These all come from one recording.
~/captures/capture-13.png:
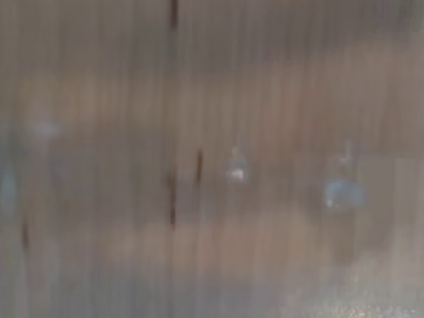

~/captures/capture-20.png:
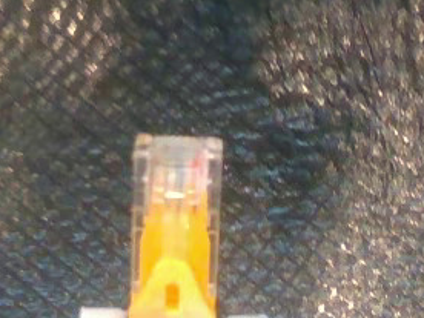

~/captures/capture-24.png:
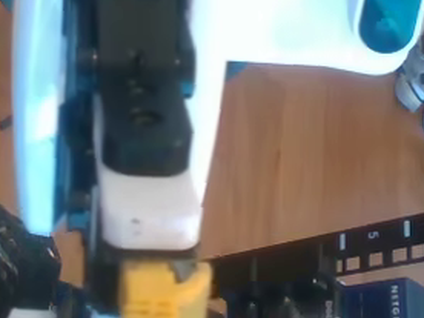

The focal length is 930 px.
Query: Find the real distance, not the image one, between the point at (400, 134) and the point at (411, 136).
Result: approx. 3.3 inches
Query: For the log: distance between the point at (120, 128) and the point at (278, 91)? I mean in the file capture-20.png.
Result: approx. 2.7 inches
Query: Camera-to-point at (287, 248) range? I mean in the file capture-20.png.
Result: approx. 16.0 inches
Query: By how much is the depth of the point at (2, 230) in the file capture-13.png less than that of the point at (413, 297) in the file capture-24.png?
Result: 14.5 inches
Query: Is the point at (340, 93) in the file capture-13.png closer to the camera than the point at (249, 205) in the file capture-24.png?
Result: yes
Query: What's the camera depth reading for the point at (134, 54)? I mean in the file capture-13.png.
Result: approx. 6.1 inches
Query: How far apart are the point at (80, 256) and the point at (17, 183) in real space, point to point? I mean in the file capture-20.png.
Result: approx. 1.6 inches
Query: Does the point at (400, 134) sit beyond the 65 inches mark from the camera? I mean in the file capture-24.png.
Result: yes
